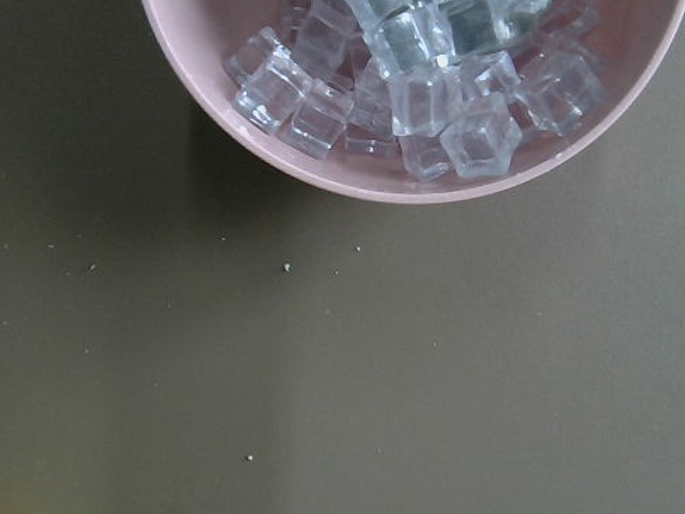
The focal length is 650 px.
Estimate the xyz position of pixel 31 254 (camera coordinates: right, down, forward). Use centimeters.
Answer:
(-15.9, -0.1, 33.8)

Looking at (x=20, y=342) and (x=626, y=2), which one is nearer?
(x=626, y=2)

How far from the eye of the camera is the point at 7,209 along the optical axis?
337mm

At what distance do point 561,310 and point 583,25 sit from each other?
136 millimetres

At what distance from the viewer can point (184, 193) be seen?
0.333 meters

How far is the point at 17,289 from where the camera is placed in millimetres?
339

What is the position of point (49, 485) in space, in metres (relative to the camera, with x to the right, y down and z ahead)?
(-0.152, 0.119, 0.343)

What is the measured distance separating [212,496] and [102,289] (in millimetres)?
121

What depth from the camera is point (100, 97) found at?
0.332 meters

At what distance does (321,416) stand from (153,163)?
156 mm

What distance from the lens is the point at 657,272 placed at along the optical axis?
32.2cm

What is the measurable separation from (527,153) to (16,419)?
0.942 feet

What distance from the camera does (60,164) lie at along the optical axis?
1.099 feet

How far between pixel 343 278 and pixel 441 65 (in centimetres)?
12.5

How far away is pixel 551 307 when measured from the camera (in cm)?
32.6

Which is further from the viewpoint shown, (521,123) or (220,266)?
(220,266)

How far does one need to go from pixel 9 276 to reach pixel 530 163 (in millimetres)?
265

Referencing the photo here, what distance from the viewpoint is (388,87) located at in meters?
0.254

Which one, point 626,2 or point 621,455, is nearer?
point 626,2

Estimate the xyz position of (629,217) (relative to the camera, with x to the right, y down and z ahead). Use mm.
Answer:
(145, -20, 321)

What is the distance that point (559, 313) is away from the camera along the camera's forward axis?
0.326 metres
